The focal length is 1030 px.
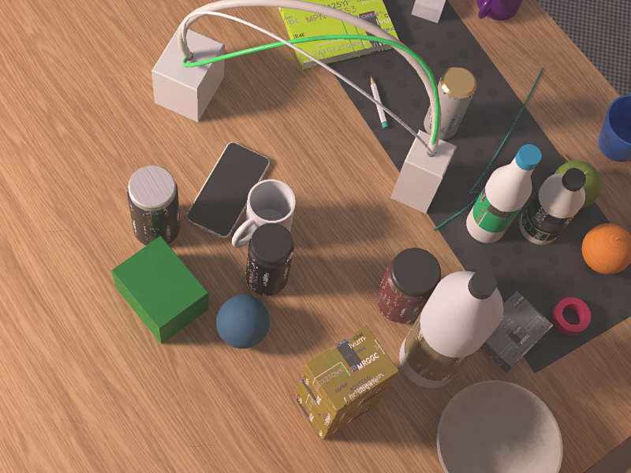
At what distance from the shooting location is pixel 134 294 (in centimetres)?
137.6

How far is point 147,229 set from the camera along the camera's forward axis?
1.417 metres

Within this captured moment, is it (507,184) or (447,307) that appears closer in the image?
(447,307)

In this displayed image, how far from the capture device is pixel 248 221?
1417 millimetres

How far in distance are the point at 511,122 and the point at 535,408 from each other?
46.9 cm

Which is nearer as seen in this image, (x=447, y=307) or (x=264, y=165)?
(x=447, y=307)

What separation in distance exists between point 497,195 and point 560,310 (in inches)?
8.19

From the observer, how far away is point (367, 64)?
5.367ft

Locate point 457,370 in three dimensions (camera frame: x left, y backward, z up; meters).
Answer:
(-0.189, -1.367, -0.178)

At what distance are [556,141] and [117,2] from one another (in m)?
0.731

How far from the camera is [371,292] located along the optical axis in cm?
148.6

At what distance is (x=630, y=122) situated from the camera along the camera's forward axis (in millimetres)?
1616

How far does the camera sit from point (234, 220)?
1.501m

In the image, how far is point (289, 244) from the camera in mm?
1357

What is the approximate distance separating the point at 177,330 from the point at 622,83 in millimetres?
1743

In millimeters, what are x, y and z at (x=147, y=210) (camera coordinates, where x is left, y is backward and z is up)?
(224, -1366, 34)

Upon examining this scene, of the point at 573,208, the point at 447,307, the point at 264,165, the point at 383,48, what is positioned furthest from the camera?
the point at 383,48

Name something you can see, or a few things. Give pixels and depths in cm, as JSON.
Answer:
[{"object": "bottle", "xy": [503, 196], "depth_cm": 140.1}]
